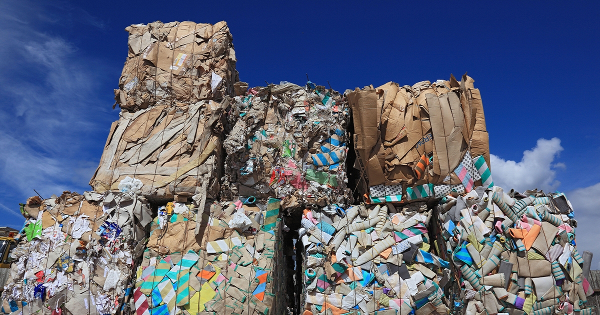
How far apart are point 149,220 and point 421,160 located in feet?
6.62

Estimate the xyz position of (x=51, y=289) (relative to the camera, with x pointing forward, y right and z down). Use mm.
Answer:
(2592, -1667, 884)

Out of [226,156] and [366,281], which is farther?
[226,156]

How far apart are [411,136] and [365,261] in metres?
0.95

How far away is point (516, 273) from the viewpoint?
8.17 feet

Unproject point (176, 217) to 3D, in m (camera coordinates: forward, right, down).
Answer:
(2.77, -0.88, 0.43)

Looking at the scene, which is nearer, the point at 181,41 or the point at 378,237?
the point at 378,237

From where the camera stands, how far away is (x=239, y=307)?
2.48 metres

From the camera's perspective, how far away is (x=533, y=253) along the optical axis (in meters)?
2.52

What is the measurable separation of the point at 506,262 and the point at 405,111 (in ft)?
3.99

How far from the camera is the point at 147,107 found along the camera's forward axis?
126 inches

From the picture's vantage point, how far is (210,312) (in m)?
2.48

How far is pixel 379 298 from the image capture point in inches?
96.6

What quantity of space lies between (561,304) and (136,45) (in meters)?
3.74

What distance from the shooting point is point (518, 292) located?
2475 mm

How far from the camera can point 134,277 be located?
2730 millimetres

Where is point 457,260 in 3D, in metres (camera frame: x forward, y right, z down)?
(2.57, 1.05, 0.68)

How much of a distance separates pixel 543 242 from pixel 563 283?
0.91 feet

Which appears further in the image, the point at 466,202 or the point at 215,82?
the point at 215,82

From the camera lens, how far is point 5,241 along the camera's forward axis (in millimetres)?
4887

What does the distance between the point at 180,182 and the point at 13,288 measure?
1308 millimetres
